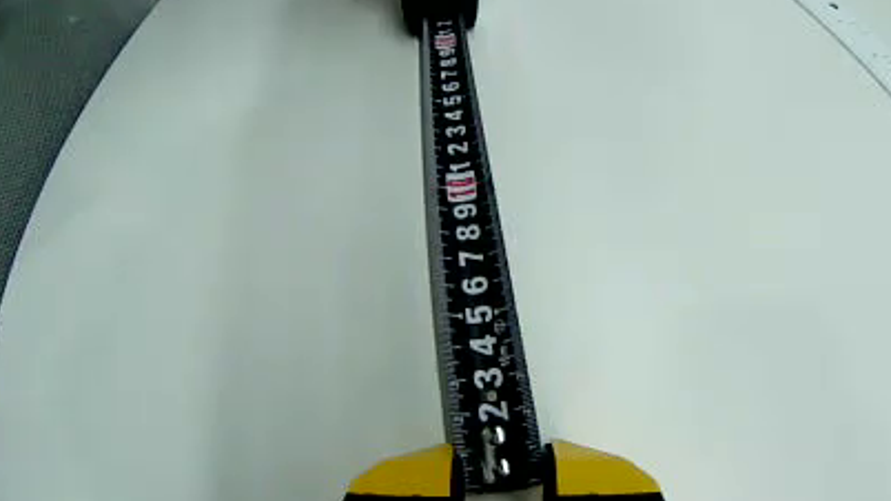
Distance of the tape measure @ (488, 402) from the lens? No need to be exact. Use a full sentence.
The distance between the lens and the tape measure @ (488, 402) is 0.12 metres.
